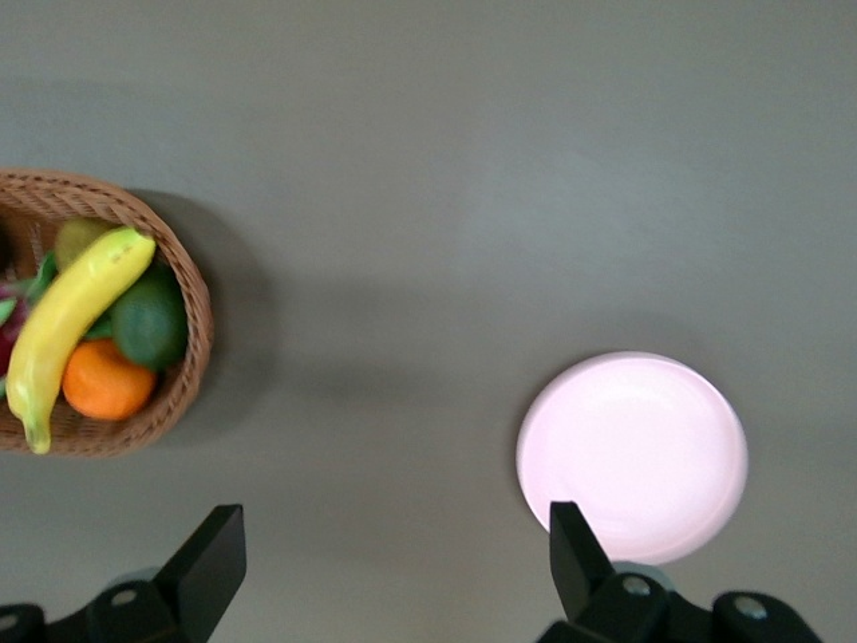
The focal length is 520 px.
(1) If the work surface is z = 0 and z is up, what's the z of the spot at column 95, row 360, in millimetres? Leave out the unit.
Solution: 72
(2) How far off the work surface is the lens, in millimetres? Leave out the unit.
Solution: 476
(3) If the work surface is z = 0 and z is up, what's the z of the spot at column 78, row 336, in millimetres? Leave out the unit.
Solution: 73
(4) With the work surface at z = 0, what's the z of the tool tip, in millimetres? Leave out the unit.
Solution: 324
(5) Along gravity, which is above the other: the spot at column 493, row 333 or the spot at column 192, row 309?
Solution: spot at column 192, row 309
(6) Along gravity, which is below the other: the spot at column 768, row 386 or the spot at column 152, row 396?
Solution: spot at column 768, row 386
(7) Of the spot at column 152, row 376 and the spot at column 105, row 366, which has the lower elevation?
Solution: spot at column 152, row 376
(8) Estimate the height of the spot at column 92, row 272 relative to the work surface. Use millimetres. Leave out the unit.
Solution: 89
